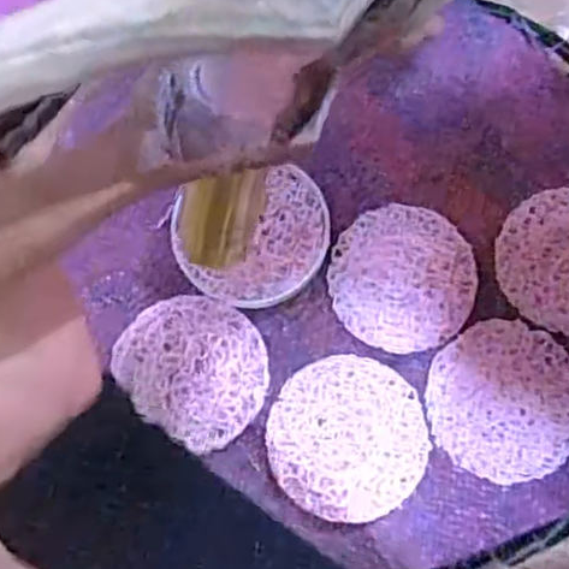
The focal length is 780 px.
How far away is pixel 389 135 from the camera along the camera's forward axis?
45.3 centimetres

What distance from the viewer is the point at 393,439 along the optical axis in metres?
0.406

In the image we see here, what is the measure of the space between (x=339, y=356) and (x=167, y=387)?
9.1 centimetres

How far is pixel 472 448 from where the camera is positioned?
1.322 feet

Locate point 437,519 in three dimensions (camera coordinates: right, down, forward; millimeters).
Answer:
(77, 116, 398)

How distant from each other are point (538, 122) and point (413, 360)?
16.0cm

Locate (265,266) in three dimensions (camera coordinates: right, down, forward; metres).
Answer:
(-0.009, -0.011, 0.437)

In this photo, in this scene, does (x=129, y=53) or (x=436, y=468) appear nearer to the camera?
(x=129, y=53)

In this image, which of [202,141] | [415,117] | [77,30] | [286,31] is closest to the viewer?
[77,30]

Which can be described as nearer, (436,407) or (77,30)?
(77,30)

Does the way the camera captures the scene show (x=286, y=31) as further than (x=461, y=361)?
No

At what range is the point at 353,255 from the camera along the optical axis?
437mm

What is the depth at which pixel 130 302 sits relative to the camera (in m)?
0.441

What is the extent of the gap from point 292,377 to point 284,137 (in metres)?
0.172

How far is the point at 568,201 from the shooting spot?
429mm

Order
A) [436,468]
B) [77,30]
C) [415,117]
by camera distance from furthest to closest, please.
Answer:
[415,117], [436,468], [77,30]

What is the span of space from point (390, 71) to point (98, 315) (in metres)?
0.221

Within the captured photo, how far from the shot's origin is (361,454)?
405mm

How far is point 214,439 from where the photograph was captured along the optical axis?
1.356 feet

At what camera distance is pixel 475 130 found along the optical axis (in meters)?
0.449

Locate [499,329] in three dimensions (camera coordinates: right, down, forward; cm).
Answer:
(11.6, 2.3, 41.7)

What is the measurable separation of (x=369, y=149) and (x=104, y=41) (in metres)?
0.257
